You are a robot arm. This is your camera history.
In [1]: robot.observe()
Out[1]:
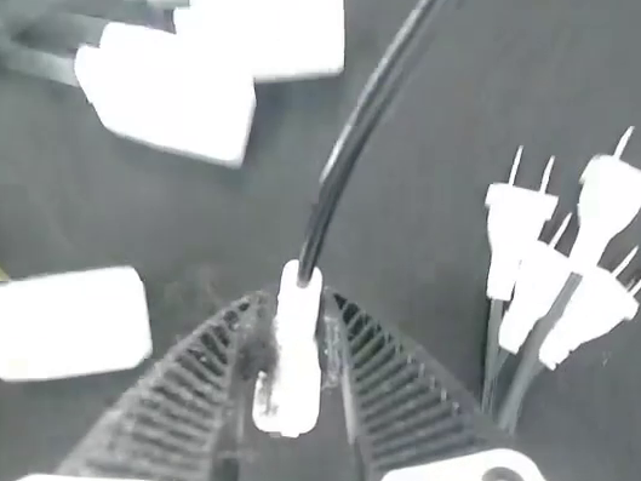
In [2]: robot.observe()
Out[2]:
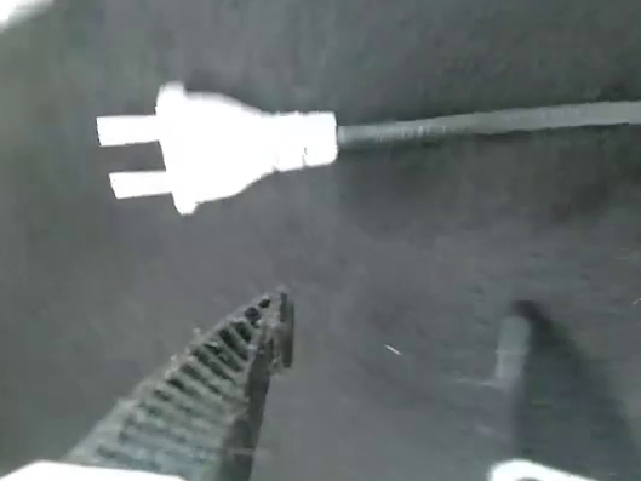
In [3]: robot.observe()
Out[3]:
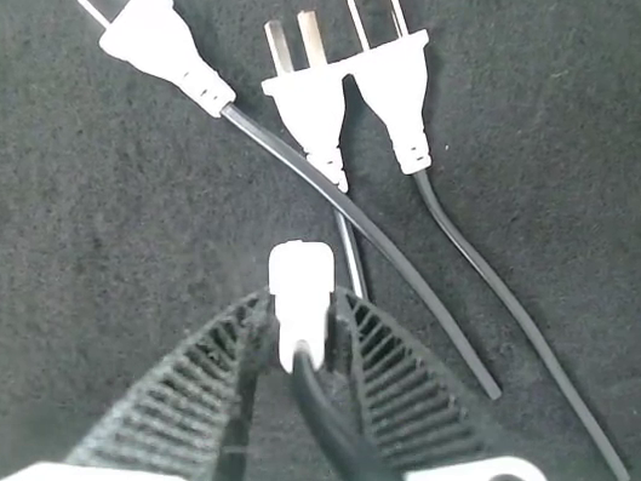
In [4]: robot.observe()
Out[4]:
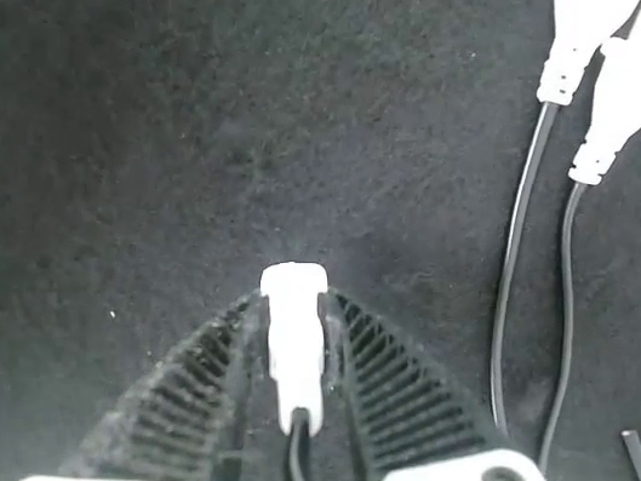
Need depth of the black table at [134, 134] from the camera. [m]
0.152
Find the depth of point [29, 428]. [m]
0.177
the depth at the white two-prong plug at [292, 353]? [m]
0.122
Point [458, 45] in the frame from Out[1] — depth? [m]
0.208
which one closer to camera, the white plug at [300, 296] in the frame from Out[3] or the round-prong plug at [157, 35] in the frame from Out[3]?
white plug
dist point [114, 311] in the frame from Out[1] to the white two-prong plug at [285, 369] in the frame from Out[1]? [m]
0.095
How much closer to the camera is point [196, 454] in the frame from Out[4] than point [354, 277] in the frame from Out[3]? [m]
0.094
